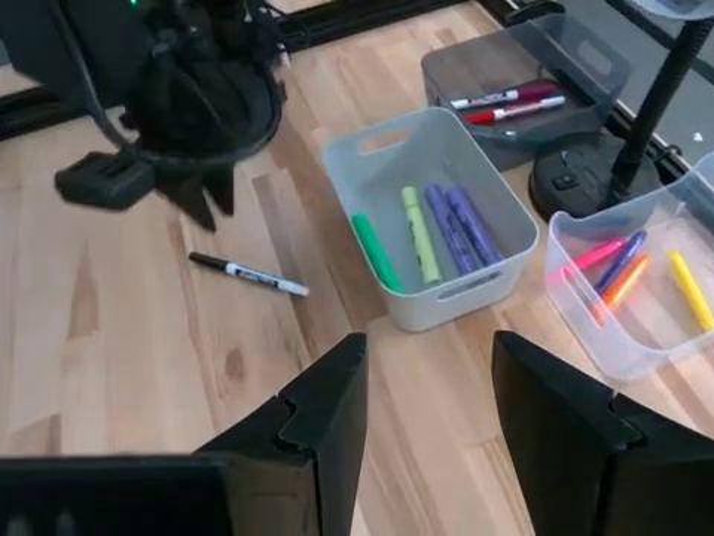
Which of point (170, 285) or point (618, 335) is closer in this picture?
point (618, 335)

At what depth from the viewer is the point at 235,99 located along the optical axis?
0.318 metres

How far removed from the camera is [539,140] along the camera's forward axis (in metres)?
0.506

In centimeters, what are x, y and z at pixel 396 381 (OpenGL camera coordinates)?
(3.5, -9.8, -41.3)

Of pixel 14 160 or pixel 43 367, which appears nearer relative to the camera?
pixel 43 367

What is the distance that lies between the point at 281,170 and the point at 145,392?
11.05 inches

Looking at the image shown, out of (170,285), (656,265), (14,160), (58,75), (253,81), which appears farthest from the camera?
(14,160)

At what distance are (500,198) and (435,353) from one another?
0.151m

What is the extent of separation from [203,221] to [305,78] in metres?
0.357

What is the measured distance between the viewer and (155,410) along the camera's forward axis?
42.9 centimetres

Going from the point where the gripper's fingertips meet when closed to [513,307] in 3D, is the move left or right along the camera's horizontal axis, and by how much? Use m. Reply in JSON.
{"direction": "right", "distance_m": 0.128}

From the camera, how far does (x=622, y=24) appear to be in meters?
2.045

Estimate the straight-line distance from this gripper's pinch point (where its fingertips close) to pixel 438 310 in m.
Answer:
0.300

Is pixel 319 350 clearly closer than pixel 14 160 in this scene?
Yes

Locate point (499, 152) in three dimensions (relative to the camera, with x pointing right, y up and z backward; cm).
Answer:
(16.0, 12.9, -53.0)

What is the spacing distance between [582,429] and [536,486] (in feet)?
0.074

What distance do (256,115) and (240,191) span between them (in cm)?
24.7

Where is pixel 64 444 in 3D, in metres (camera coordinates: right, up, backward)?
(-0.248, -0.150, -0.423)

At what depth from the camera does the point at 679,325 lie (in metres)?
0.403

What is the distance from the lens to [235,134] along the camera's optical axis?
32.4cm

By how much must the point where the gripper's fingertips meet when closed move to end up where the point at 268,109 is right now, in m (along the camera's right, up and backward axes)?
(-0.077, 0.126, -0.221)

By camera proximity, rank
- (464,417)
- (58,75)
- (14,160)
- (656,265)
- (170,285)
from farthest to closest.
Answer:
(14,160) → (170,285) → (656,265) → (464,417) → (58,75)

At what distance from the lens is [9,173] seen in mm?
629

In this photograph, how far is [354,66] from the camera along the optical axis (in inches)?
26.29

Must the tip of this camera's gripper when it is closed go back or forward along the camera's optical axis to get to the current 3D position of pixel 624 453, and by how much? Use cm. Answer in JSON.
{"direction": "back", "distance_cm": 5.3}

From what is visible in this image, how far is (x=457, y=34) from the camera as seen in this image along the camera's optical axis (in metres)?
0.679

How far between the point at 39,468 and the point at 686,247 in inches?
20.90
